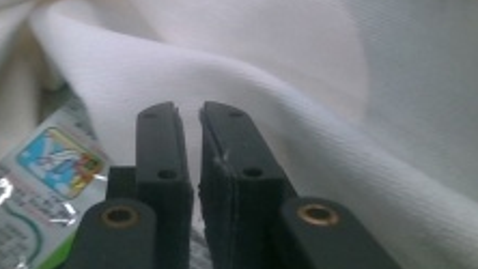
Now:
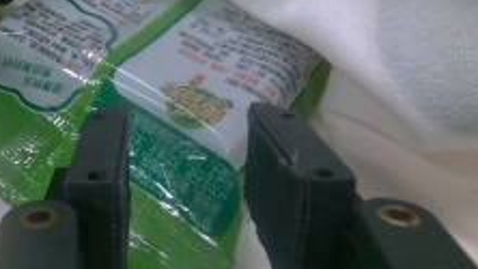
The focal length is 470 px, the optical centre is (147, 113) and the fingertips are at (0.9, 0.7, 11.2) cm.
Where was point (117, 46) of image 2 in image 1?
[40, 261]
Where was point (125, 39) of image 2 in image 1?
[51, 251]
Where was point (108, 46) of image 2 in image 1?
[30, 262]
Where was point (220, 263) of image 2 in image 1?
out of view
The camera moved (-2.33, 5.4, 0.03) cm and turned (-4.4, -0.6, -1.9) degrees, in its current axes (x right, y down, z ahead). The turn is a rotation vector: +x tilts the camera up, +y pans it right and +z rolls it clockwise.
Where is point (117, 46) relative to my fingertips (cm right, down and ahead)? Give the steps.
Same point in image 1: (40, 261)
Lens distortion: small
Without the rotation = (40, 261) rotated by (4.4, 0.6, 1.9) degrees = (43, 218)
Shift in y = 218 − 46 = 172 px
Pixels from centre = 218 − 113 = 105 px
Depth = (focal length × move down − pixels from centre × move ahead) / shift = (470 × 5.4 − 105 × 0.03) / 172 = (2538 − 3.15) / 172 = 2534.85 / 172 = 14.7 cm
Right of the camera = (x − centre x) × depth / focal length = (117 − 147) × 14.7 / 470 = -0.9 cm
Down from the camera = (y − centre y) × depth / focal length = (46 − 113) × 14.7 / 470 = -2.1 cm
Offset = (right, down, depth) − fingertips = (-0.9, -2.1, 14.7) − (0.9, 0.7, 11.2) = (-1.8, -2.8, 3.5) cm
Would the fingertips close on that exact spot? no
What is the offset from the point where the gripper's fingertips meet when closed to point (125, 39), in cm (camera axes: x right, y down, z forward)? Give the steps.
Same point in image 1: (51, 251)
Lens distortion: small
Without the rotation = (51, 251) rotated by (4.4, 0.6, 1.9) degrees = (54, 209)
Shift in y = 209 − 39 = 170 px
Pixels from centre = 209 − 113 = 96 px
Depth = (focal length × move down − pixels from centre × move ahead) / shift = (470 × 5.4 − 96 × 0.03) / 170 = (2538 − 2.88) / 170 = 2535.12 / 170 = 14.9 cm
Right of the camera = (x − centre x) × depth / focal length = (125 − 147) × 14.9 / 470 = -0.7 cm
Down from the camera = (y − centre y) × depth / focal length = (39 − 113) × 14.9 / 470 = -2.3 cm
Offset = (right, down, depth) − fingertips = (-0.7, -2.3, 14.9) − (0.9, 0.7, 11.2) = (-1.6, -3.0, 3.7) cm
Would the fingertips close on that exact spot? no
